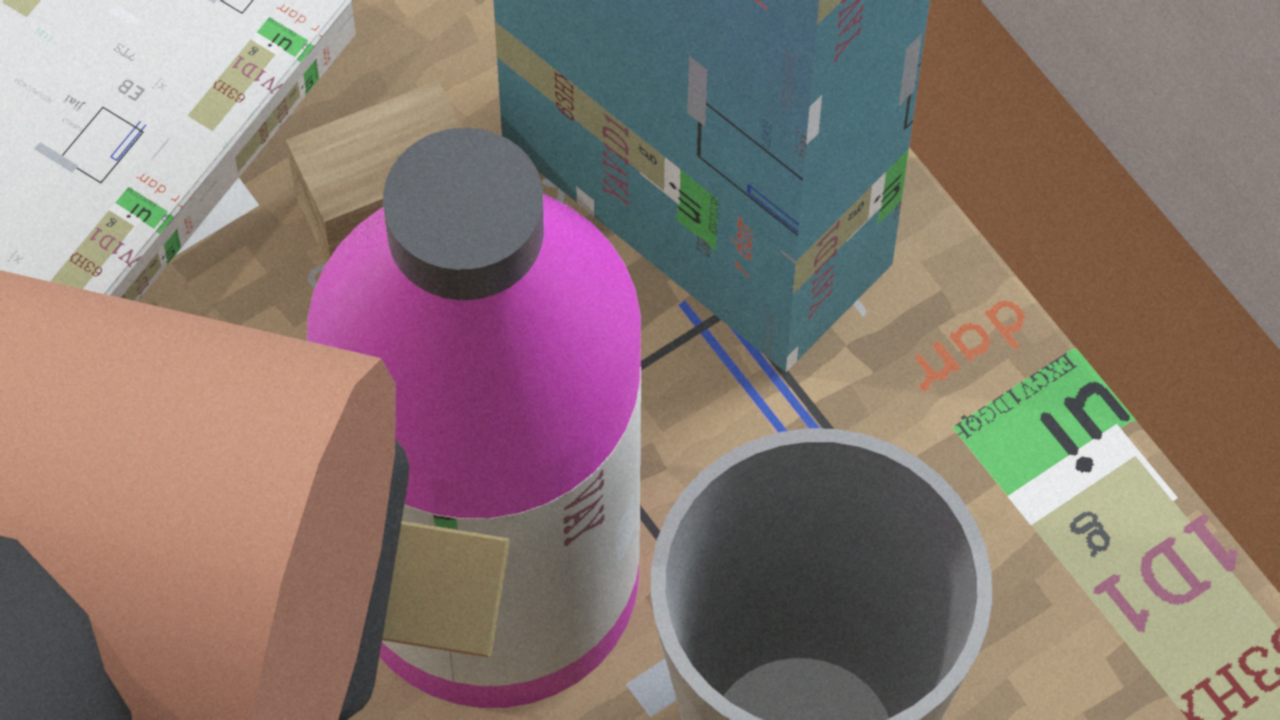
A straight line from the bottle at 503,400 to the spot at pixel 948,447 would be 0.185 m long.
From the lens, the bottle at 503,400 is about 0.730 m away.
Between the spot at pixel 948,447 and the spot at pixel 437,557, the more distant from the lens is the spot at pixel 948,447.
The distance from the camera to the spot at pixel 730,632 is 0.834 m.
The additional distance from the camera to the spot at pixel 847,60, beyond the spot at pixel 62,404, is 0.287 m.
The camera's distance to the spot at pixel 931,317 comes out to 0.900 m.
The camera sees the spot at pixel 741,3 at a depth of 0.765 m.
